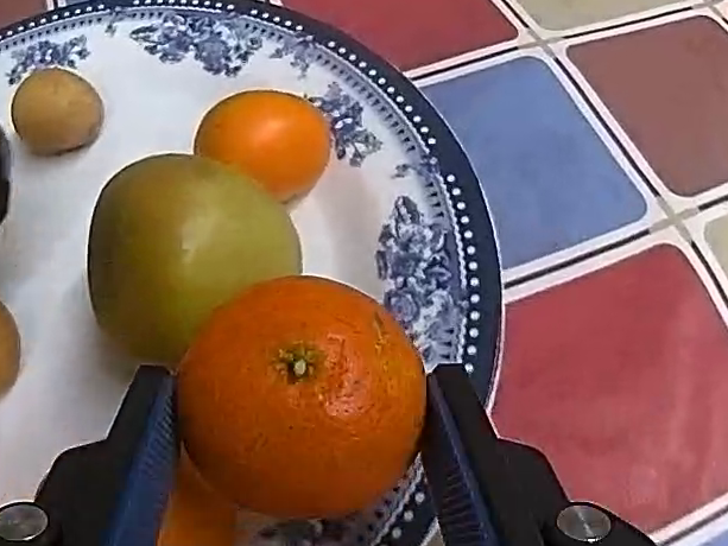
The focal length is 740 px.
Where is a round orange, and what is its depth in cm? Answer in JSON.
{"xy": [304, 399], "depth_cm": 10.3}
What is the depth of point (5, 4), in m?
0.277
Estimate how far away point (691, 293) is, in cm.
16.9
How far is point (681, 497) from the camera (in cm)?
13.8
